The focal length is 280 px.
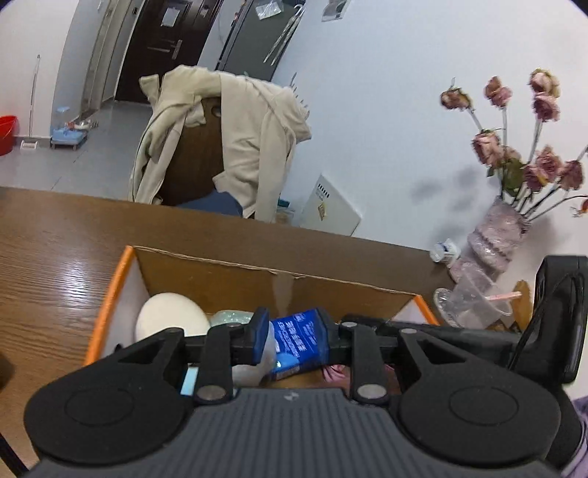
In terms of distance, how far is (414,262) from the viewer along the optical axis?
1.934 feet

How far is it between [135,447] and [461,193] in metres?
0.907

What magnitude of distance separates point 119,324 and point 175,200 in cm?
77.8

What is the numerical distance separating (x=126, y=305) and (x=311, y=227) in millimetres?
1293

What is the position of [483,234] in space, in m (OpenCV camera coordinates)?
(0.451, -0.024, 0.538)

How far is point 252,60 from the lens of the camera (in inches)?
88.23

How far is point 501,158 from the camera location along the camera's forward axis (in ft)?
1.410

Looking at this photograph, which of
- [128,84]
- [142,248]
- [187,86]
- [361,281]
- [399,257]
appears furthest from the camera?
[128,84]

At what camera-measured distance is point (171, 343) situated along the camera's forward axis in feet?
0.277

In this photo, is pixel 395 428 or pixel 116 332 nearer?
pixel 395 428

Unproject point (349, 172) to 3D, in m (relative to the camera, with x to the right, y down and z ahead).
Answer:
(0.260, -0.340, 1.242)

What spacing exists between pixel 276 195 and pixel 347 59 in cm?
106.3

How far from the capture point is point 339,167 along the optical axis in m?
1.324

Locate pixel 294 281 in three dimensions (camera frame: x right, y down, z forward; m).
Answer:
(0.001, 0.036, 0.270)

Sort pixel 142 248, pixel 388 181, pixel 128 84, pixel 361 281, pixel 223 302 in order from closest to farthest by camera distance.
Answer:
pixel 142 248
pixel 223 302
pixel 361 281
pixel 388 181
pixel 128 84

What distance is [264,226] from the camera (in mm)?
452

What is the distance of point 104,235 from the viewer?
28.5 centimetres

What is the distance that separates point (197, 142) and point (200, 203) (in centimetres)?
20.7

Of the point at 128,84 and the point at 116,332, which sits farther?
the point at 128,84

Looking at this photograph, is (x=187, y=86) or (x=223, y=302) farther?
(x=187, y=86)

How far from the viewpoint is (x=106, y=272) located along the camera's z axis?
246 mm

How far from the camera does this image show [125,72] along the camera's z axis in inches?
116.62

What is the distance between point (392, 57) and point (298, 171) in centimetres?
91.6
